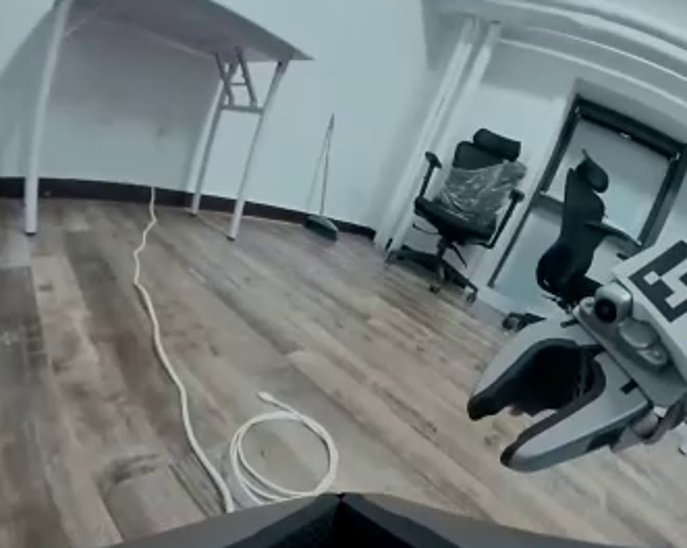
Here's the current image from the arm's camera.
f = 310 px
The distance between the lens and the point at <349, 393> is 57.7 cm.
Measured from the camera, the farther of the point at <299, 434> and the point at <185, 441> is the point at <299, 434>.
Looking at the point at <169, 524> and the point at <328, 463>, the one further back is the point at <328, 463>.
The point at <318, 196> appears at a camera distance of 223.5 cm.
